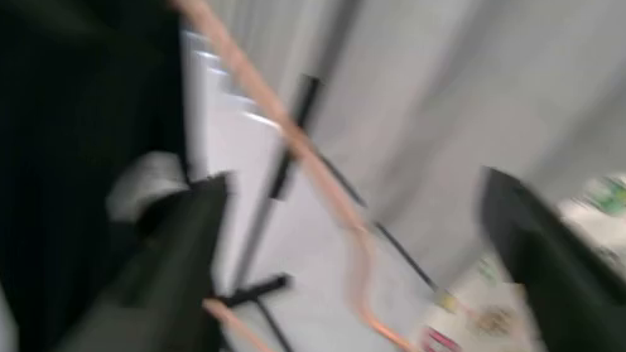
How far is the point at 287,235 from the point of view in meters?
1.453

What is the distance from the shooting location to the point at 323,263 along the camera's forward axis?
1.410m

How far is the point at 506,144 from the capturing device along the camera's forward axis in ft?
3.950

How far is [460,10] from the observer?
46.27 inches

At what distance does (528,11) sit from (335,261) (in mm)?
954

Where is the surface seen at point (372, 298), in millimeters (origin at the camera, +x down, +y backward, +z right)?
(412, -1351, 202)

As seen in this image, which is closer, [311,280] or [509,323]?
[509,323]

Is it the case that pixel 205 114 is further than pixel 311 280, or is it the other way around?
pixel 205 114

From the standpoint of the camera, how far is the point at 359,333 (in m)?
1.241

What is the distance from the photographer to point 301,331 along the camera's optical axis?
3.904ft

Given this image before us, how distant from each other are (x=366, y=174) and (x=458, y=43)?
0.556 meters

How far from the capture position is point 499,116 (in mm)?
1200

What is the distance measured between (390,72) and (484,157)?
437mm

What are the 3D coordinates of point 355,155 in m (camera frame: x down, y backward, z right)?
(-0.082, -1.682, 0.175)

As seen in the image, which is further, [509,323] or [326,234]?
[326,234]

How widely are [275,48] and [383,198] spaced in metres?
0.777

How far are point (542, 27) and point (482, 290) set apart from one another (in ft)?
3.009

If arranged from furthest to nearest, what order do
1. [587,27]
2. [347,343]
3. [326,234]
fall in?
[326,234] > [347,343] > [587,27]

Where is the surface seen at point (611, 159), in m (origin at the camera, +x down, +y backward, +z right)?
(-0.042, -1.004, 0.758)

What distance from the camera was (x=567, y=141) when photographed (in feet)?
3.512

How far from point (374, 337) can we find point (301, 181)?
27.34 inches

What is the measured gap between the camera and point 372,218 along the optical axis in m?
1.609

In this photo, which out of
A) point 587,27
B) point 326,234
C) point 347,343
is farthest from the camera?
point 326,234
